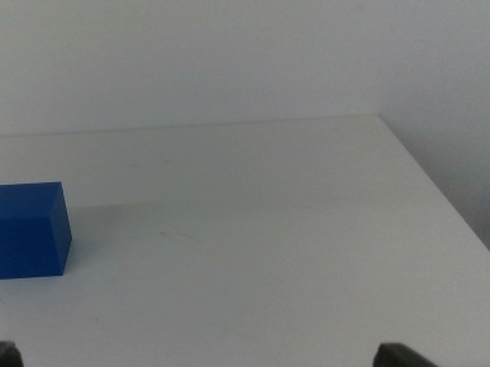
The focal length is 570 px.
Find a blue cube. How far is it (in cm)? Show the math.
Pixel: (23, 223)
Opposite edges: (20, 183), (26, 276)
Size in the image = √((26 - 20)² + (276 - 183)²) = 93 px
Physical size ≈ 6.7 cm
Depth = focal length × physical size / size in the image = 570 × 6.7 / 93 = 41.1 cm
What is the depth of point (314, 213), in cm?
46.7
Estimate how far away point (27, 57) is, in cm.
61.7
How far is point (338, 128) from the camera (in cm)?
61.0
